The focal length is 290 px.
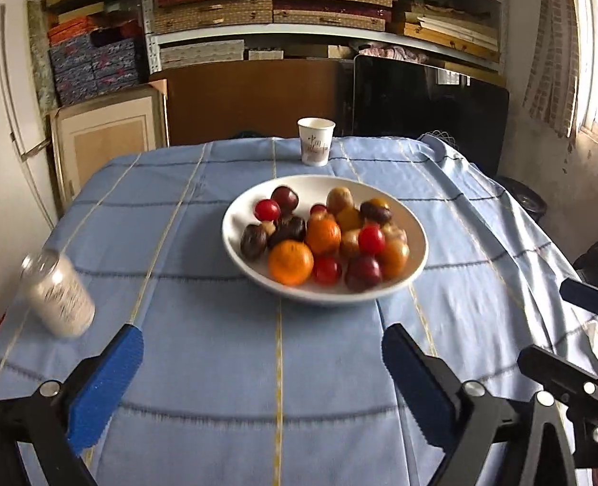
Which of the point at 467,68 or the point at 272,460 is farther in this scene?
the point at 467,68

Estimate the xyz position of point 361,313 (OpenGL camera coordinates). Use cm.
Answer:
(6.7, -7.4, -30.2)

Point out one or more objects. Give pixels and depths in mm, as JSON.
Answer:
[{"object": "white paper cup", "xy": [315, 140], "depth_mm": 538}, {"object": "white can", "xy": [57, 294], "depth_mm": 207}, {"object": "white bowl", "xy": [417, 237], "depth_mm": 359}]

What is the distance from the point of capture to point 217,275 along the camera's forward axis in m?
0.333

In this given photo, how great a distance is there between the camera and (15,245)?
87.1cm

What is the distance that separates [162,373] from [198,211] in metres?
0.267

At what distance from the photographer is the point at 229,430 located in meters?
0.198

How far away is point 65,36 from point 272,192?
5.211 feet

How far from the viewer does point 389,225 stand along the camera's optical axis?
36.1 centimetres

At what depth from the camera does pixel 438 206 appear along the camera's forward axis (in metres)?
0.485

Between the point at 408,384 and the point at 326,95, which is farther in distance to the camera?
the point at 326,95

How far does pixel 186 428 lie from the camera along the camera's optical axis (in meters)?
0.194

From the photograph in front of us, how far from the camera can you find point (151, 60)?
3.437 ft

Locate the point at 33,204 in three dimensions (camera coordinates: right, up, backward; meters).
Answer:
(-1.300, 0.199, -1.001)

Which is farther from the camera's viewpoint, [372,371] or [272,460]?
[372,371]

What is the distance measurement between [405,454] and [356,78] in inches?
52.38

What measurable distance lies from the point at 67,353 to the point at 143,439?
13.5cm

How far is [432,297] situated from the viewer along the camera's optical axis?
32.1 cm
